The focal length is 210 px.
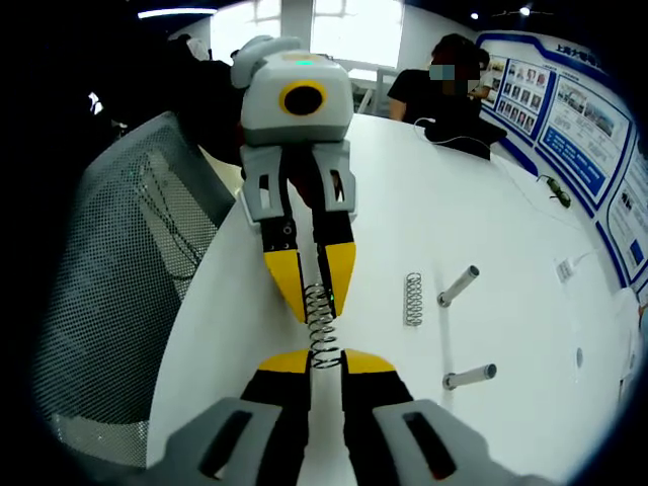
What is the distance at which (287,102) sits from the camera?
0.323 feet

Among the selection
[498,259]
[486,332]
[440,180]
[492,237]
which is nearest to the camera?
[486,332]

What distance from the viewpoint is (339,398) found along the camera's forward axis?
13.7 cm

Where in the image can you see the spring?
[319,324]

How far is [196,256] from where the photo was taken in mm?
229

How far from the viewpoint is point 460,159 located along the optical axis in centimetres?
42.0

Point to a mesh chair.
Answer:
(112, 284)

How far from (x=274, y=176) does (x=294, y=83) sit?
6.3 centimetres

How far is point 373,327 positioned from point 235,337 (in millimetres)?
120

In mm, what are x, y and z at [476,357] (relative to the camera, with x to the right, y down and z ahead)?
(147, 107, 153)

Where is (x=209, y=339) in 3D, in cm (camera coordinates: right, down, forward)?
(-10.5, 8.0, 15.6)

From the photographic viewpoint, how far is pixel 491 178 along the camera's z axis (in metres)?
0.385

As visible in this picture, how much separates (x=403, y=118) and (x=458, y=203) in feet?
2.393

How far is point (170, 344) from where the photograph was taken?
0.146m

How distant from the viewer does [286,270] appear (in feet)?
0.413

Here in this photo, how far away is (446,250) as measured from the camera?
0.235 metres

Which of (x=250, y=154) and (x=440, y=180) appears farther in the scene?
(x=440, y=180)

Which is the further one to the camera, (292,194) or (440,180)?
(440,180)

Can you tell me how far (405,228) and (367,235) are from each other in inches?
2.14
